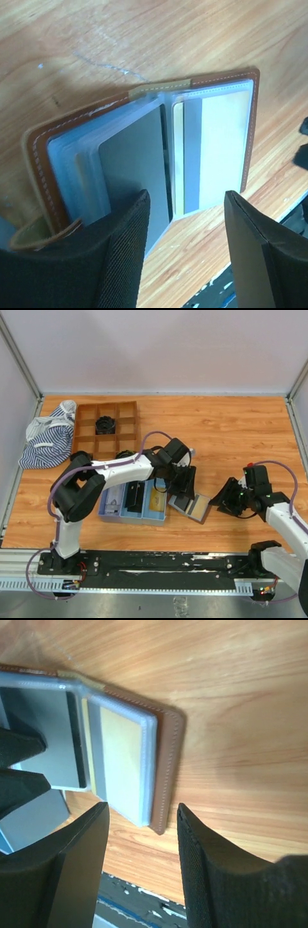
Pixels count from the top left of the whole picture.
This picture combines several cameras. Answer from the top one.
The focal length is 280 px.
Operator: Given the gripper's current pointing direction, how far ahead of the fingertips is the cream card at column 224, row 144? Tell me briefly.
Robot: 4.6 cm more.
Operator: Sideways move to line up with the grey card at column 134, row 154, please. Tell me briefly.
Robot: Estimate: 2.5 cm to the left.
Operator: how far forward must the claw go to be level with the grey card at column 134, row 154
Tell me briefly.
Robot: 0.5 cm.
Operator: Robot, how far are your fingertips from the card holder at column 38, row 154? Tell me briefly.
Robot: 7.4 cm away.
